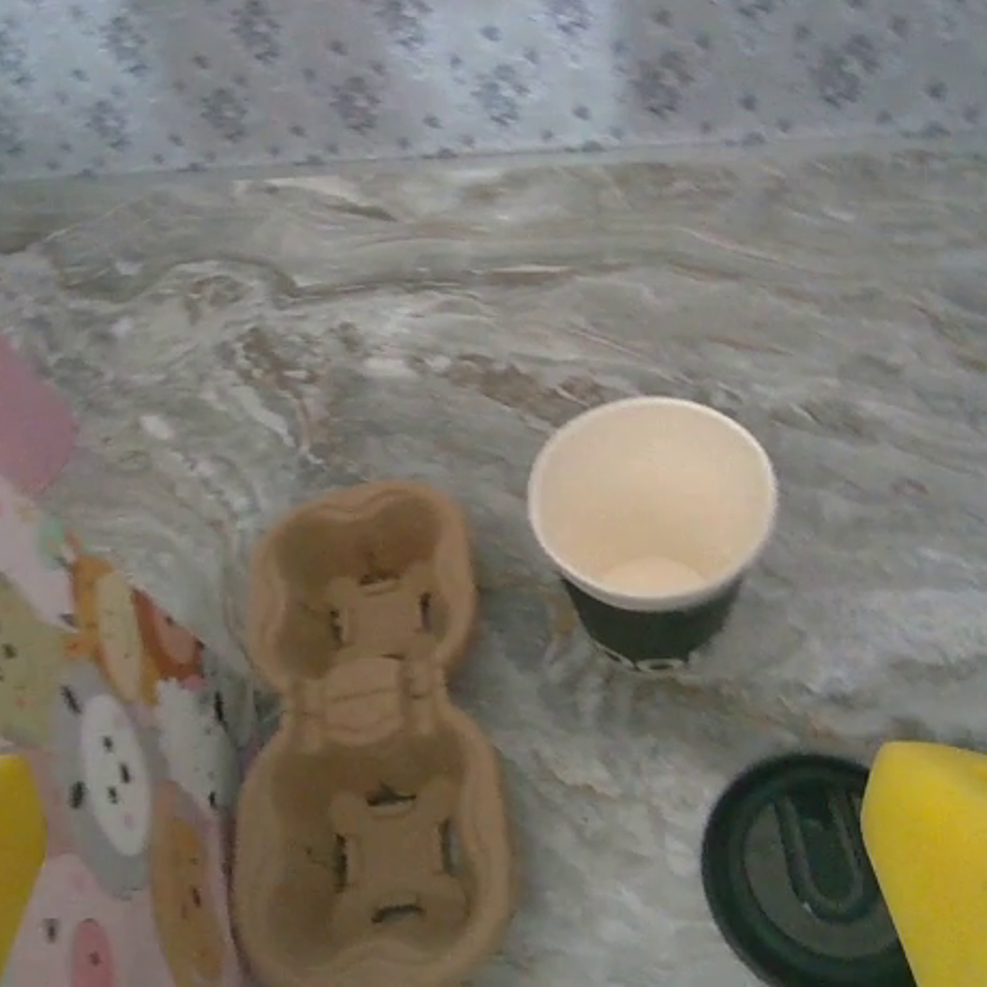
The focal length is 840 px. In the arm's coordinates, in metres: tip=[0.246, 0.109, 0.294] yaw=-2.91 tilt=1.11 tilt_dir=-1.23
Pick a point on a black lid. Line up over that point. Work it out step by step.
Black lid: at (797, 870)
Going straight down, the gripper lands: below the image
Error right in the image: about 0.073 m
Error up in the image: about 0.042 m
Image right, in the arm's axes = (cos(yaw), sin(yaw)) = (cos(-2.91), sin(-2.91)) = (-0.973, -0.230)
Image up, in the arm's axes = (-sin(yaw), cos(yaw)) = (0.230, -0.973)
Move = error right * image right + error up * image up = 0.073 * (-0.973, -0.230) + 0.042 * (0.230, -0.973) = (-0.061, -0.058) m
Target = tip + move = (0.246, 0.109) + (-0.061, -0.058) = (0.185, 0.051) m
Distance to move = sqrt((-0.061)^2 + (-0.058)^2) = 0.084 m
Lined up before the move (within 0.02 m)? 0.084 >= 0.02, so no
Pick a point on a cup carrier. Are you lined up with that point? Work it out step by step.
Cup carrier: at (374, 754)
Going straight down, the gripper lands: below the image
Error right in the image: about -0.084 m
Error up in the image: about 0.092 m
Image right, in the arm's axes = (cos(yaw), sin(yaw)) = (cos(-2.91), sin(-2.91)) = (-0.973, -0.230)
Image up, in the arm's axes = (-sin(yaw), cos(yaw)) = (0.230, -0.973)
Move = error right * image right + error up * image up = -0.084 * (-0.973, -0.230) + 0.092 * (0.230, -0.973) = (0.103, -0.070) m
Target = tip + move = (0.246, 0.109) + (0.103, -0.070) = (0.349, 0.039) m
Distance to move = sqrt(0.103^2 + (-0.070)^2) = 0.125 m
Lined up (within 0.02 m)? 0.125 >= 0.02, so no
